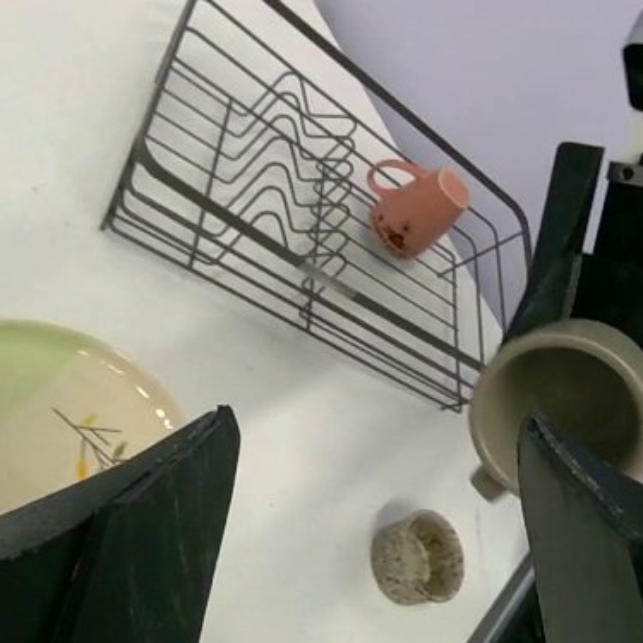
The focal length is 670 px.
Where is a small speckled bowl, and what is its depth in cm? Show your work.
Pixel: (417, 558)
Opposite edges: (417, 511), (417, 604)
Size in pixels = 604 - 511 = 93 px
Actual size ≈ 7.1 cm
Depth = focal length · actual size / size in pixels = 670 · 7.1 / 93 = 51.2 cm
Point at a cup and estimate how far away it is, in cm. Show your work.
Pixel: (414, 213)
Opposite edges: (372, 209), (465, 209)
Size in pixels = 465 - 372 = 93 px
Actual size ≈ 9.4 cm
Depth = focal length · actual size / size in pixels = 670 · 9.4 / 93 = 67.7 cm
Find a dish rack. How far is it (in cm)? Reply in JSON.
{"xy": [261, 138], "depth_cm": 64.4}
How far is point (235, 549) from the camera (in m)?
0.451
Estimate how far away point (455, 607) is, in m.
0.578
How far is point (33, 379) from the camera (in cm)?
39.2
